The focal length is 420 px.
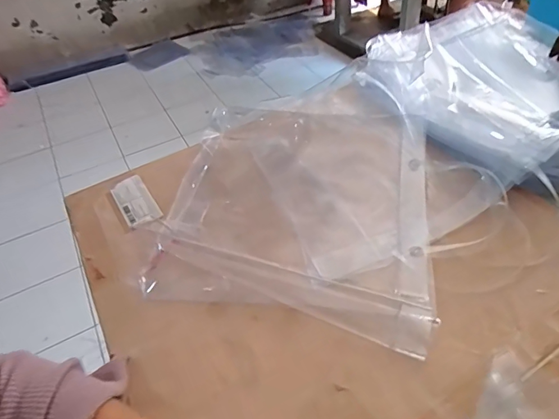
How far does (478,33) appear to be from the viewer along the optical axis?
2.123 feet

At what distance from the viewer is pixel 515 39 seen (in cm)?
64.9

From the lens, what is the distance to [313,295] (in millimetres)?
382

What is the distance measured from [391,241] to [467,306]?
3.91 inches

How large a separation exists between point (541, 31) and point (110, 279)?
2.245 feet

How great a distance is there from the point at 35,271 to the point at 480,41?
66.41 inches

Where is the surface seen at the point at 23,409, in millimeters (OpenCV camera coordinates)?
(-167, 131, 289)

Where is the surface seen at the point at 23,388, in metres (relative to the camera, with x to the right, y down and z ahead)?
(-0.174, 0.122, 0.302)

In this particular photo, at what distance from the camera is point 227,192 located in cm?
50.7

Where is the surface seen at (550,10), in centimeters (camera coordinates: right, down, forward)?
(45.3, -33.3, 66.2)

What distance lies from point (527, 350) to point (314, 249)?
0.691ft

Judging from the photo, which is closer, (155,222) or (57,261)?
(155,222)

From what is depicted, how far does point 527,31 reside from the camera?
24.69 inches

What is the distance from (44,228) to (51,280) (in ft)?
0.804

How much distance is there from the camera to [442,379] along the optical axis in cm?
32.6

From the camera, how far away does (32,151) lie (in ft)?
7.008

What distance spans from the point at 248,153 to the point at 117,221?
0.574 feet

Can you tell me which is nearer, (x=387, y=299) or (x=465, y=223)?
(x=387, y=299)

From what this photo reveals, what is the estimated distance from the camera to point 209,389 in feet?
1.143

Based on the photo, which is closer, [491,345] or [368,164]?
[491,345]

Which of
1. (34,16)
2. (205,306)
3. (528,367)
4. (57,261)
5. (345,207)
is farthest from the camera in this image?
(34,16)

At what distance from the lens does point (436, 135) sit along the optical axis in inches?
19.58

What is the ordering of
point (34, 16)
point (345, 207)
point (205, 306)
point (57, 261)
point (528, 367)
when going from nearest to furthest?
1. point (528, 367)
2. point (205, 306)
3. point (345, 207)
4. point (57, 261)
5. point (34, 16)
